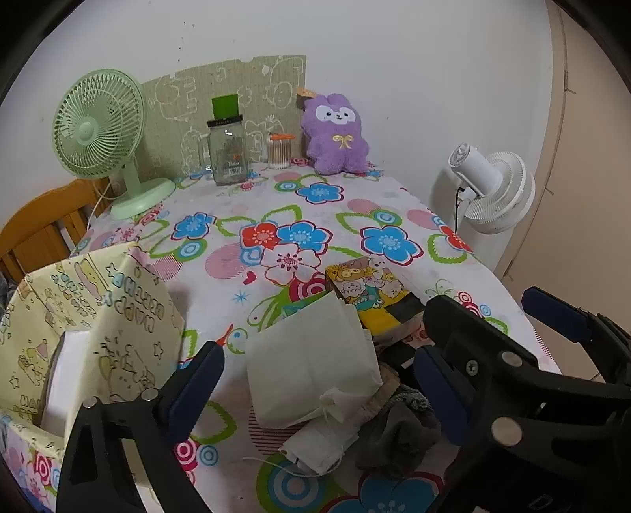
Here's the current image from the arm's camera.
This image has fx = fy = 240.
Question: Depth of the spot at [272, 214] from the viewer? (Unit: inches)
Answer: 13.8

Question: How far from the spot at [462, 253] is the spot at [272, 214]? (Unit: inches)
Answer: 11.0

Question: How far off is the spot at [462, 253] from whoever took this picture? (Unit: inches)
Answer: 11.4

Question: How far into the scene is the spot at [394, 365], counting from the camera? (Unit: inches)
Answer: 6.2

Question: Report the point-to-point distance between the spot at [277, 173] and the spot at [224, 245]. (Unit: inches)
Answer: 10.4

Question: Which is farther away in this picture, the spot at [224, 245] or the spot at [401, 364]?
Answer: spot at [224, 245]

Question: Which is the more distant of the spot at [150, 360] and the spot at [277, 173]?
Answer: spot at [277, 173]

Question: Could you work out the distance between the spot at [401, 364] and the spot at [394, 365]? (Unit: inches)
Answer: 0.2

